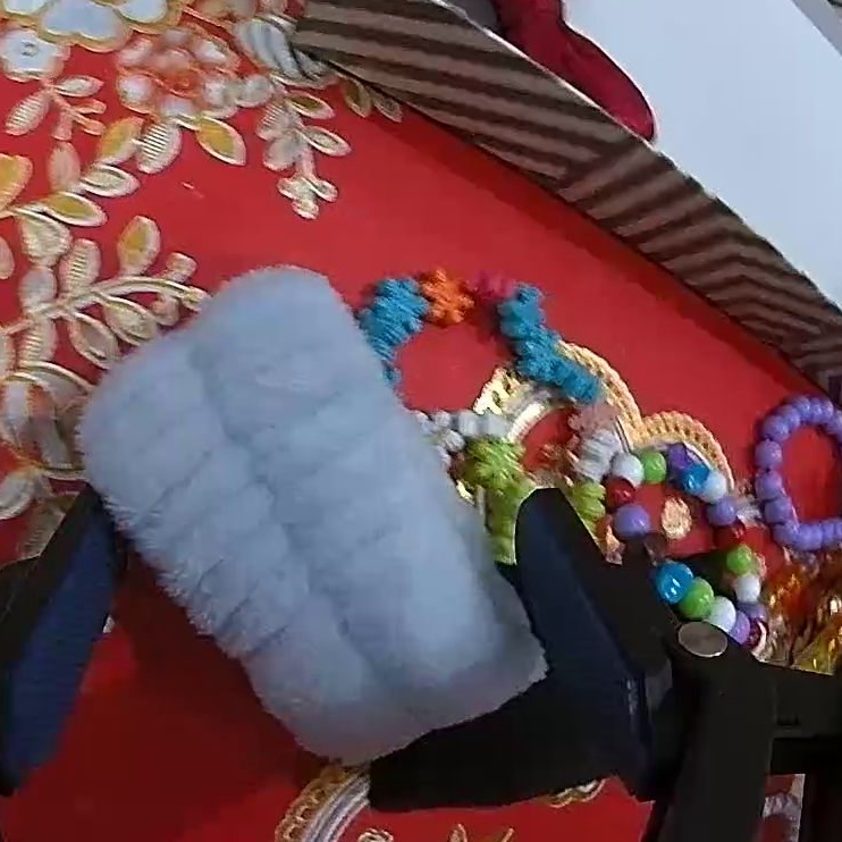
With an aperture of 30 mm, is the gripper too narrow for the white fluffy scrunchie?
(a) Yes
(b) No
a
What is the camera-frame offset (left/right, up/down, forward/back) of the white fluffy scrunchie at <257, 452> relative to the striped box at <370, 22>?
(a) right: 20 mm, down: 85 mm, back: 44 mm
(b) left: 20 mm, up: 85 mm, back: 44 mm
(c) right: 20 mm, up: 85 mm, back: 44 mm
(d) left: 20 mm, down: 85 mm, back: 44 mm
d
